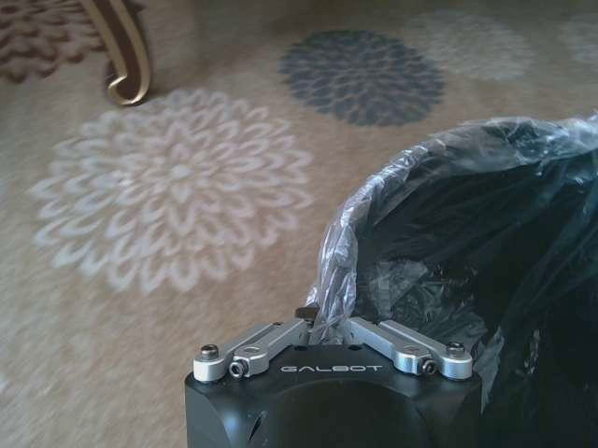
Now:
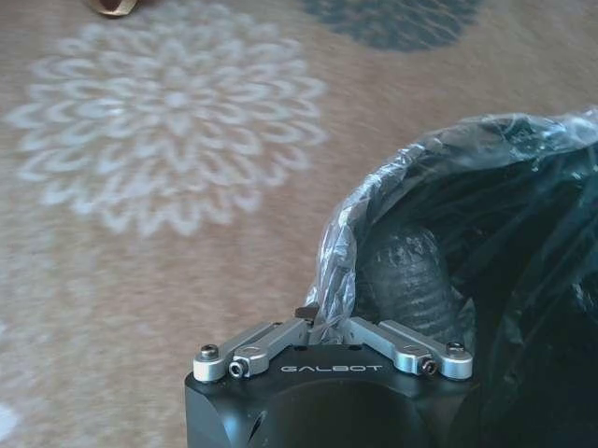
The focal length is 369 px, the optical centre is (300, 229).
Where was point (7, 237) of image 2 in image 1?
[19, 296]
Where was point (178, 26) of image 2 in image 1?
[183, 111]
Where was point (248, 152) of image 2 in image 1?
[243, 215]
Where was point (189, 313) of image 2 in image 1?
[185, 365]
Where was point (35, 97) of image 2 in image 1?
[55, 172]
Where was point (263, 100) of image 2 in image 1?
[257, 170]
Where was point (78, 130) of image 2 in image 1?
[91, 199]
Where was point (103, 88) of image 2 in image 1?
[115, 163]
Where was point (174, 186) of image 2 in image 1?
[175, 246]
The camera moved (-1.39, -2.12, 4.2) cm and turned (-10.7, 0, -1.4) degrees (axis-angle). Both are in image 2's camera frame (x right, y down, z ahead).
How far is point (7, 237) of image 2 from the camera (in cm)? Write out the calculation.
Same point in image 1: (19, 296)
Lens distortion: small
Without the rotation = (19, 296) rotated by (10.7, 0, 1.4) degrees = (22, 220)
Shift in y = 220 - 237 = -17 px
Pixels from centre = 220 - 229 = -9 px
Depth = (focal length * move down - pixels from centre * move ahead) / shift = (369 * (-2.12) - (-9) * 4.2) / (-17) = (-782.28 - (-37.8)) / (-17) = -744.48 / (-17) = 43.8 cm
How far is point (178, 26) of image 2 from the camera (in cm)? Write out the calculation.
Same point in image 1: (183, 111)
Lens distortion: small
Without the rotation = (183, 111) rotated by (10.7, 0, 1.4) degrees = (177, 26)
Shift in x = 177 - 178 = -1 px, too small to triangulate
Depth ≈ 61.0 cm
